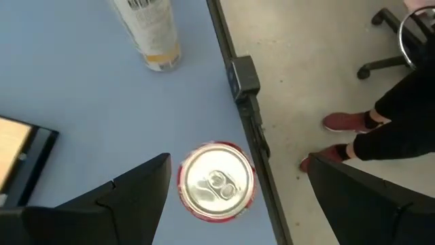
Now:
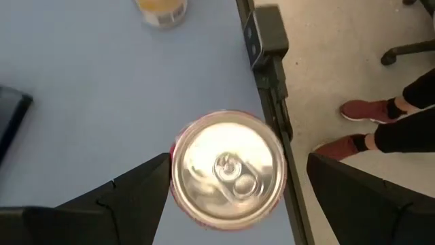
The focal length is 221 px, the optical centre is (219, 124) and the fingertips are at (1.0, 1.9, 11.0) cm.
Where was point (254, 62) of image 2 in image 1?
[236, 98]
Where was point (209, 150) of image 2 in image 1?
[204, 169]
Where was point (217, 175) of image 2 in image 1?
[210, 185]
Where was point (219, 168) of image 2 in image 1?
[211, 180]
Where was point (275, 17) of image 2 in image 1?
[249, 64]
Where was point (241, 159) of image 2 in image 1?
[225, 174]
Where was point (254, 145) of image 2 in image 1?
[234, 164]
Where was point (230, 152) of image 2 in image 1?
[218, 169]
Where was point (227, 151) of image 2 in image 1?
[216, 169]
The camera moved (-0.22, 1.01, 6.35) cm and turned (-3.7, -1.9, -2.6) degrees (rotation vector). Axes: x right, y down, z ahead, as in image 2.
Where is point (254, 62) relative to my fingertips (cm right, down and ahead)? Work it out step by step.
Same point in image 1: (236, 98)
Lens distortion: small
Corrected for the turn = (236, 98) rotated by (3.7, 1.9, 2.6) degrees = (245, 84)
Disparity in y = 84 - 62 = 22 px
Pixels from centre = 84 - 124 = -40 px
Depth = (focal length · move down - pixels from centre · move ahead) / disparity = (221 · 1.01 - (-40) · 6.35) / 22 = (223.21 - (-254)) / 22 = 477.21 / 22 = 21.7 cm
Right of the camera = (x - centre x) · depth / focal length = (254 - 219) · 21.7 / 221 = 3.4 cm
Down from the camera = (y - centre y) · depth / focal length = (62 - 124) · 21.7 / 221 = -6.1 cm
From the fingertips = (right, down, depth) - fingertips = (3.4, -6.1, 21.7) - (1.0, 1.9, 11.0) = (2.4, -8.0, 10.7) cm
Between the fingers? no
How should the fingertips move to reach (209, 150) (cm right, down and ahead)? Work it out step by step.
Same point in image 1: (204, 169)
Lens distortion: small
Corrected for the turn = (204, 169) rotated by (3.7, 1.9, 2.6) degrees = (210, 154)
Disparity in y = 154 - 150 = 4 px, too small to triangulate
Depth by eye ≈ 10.9 cm
Right of the camera = (x - centre x) · depth / focal length = (209 - 219) · 10.9 / 221 = -0.5 cm
Down from the camera = (y - centre y) · depth / focal length = (150 - 124) · 10.9 / 221 = 1.3 cm
From the fingertips = (right, down, depth) - fingertips = (-0.5, 1.3, 10.9) - (1.0, 1.9, 11.0) = (-1.5, -0.6, -0.1) cm
Between the fingers? yes
